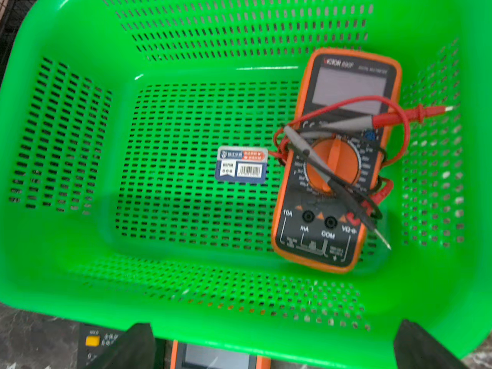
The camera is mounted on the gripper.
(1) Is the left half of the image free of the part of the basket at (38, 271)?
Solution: no
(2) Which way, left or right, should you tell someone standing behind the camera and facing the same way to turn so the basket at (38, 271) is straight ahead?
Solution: left
